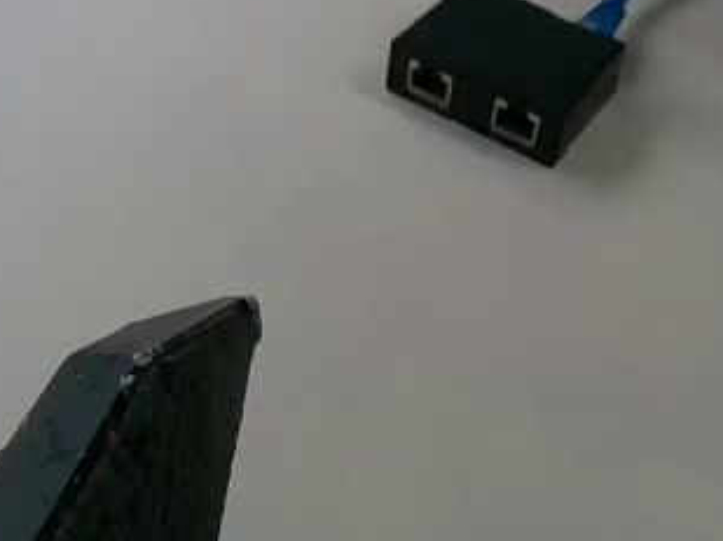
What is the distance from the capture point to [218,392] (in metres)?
0.090

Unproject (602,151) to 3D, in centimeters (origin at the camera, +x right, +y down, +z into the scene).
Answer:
(6.8, -3.4, 25.3)

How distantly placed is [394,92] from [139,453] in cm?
20.4

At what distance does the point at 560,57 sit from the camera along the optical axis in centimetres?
25.6

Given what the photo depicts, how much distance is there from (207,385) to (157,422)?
1.1 centimetres

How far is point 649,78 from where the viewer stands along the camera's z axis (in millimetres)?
275

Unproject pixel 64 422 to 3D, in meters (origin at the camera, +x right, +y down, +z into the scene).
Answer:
(-0.022, 0.011, 0.071)

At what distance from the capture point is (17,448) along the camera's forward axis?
0.070m

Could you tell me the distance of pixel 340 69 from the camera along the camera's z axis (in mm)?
271

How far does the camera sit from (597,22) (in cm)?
28.0

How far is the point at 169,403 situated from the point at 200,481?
11mm

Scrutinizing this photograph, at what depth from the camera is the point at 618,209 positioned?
0.237 metres

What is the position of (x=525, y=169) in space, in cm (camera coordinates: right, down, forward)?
(4.4, -2.7, 24.6)

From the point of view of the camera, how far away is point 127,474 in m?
0.071

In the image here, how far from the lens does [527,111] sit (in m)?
0.243

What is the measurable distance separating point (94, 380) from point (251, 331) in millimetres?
28
